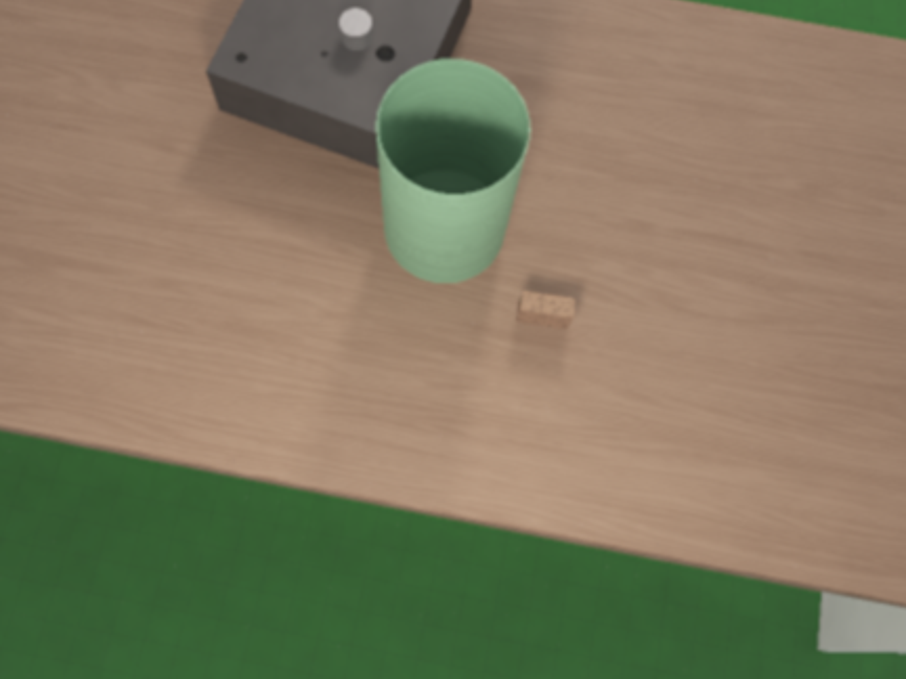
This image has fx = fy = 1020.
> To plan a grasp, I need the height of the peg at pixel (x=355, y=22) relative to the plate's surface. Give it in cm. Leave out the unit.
2.5
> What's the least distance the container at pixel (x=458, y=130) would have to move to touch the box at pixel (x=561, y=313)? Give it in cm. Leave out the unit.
4.8
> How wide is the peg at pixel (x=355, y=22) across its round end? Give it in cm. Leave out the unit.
3.1
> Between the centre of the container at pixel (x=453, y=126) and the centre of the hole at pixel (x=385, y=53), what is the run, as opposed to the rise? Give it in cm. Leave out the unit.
16.5
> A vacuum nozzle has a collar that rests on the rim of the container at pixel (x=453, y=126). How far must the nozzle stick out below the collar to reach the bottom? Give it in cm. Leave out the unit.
20.7
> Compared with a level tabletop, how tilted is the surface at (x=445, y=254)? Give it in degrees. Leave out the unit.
90
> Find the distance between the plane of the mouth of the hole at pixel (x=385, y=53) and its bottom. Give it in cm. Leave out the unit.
1.1
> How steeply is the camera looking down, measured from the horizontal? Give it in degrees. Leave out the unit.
73
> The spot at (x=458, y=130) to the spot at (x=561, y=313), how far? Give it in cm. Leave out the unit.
20.2
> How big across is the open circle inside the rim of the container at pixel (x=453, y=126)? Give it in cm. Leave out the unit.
12.6
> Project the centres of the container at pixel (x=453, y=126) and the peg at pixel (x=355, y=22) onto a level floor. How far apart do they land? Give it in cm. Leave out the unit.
19.4
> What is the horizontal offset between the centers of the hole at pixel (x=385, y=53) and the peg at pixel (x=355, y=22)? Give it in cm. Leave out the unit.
3.5
